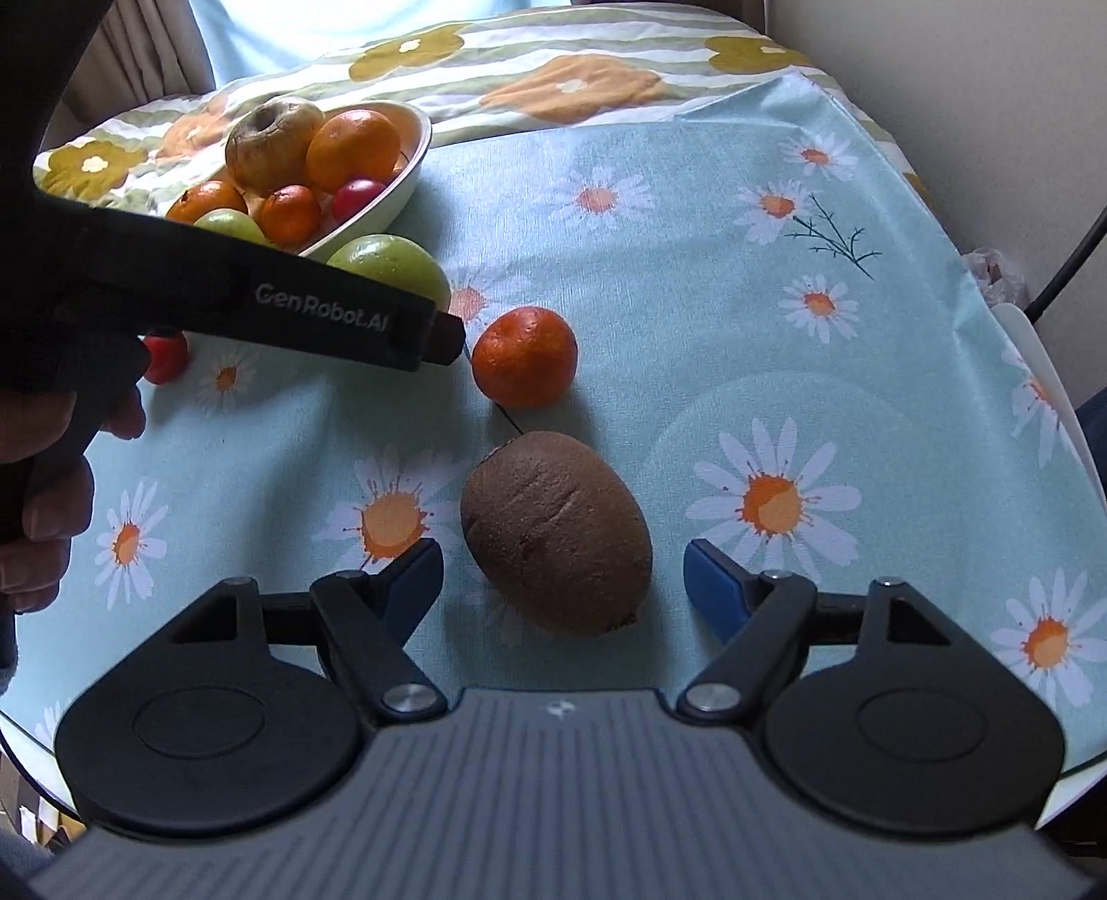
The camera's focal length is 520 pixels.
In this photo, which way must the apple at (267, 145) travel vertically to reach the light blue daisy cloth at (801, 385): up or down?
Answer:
Down.
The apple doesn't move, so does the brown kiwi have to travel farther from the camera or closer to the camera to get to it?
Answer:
Farther.
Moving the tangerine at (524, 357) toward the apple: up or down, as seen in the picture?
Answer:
Up.
